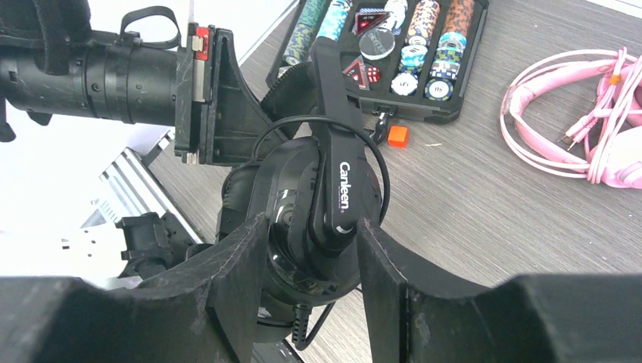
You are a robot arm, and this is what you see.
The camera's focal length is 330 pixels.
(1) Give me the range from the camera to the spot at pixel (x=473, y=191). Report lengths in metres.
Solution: Approximately 0.473 m
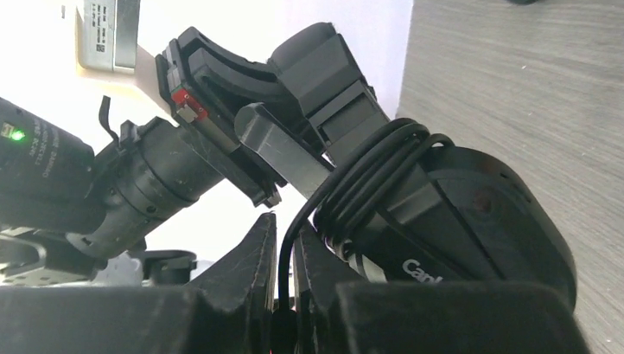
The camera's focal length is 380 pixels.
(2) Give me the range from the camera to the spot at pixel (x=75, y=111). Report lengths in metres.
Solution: Approximately 0.600 m
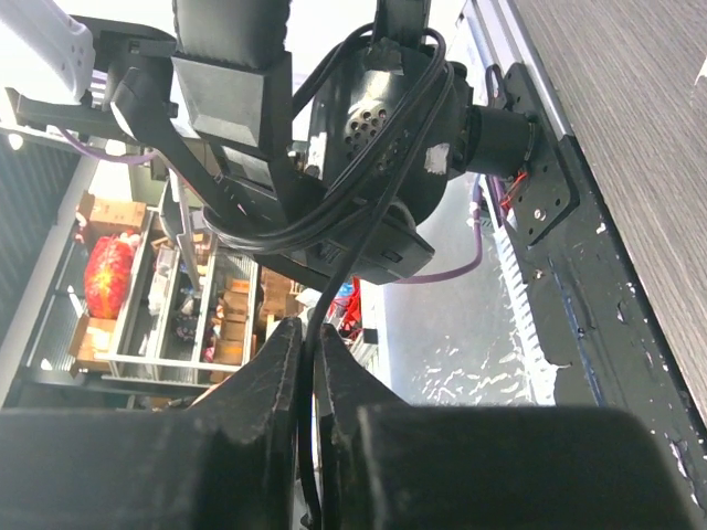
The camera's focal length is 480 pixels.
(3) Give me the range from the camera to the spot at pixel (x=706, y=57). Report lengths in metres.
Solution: Approximately 0.315 m
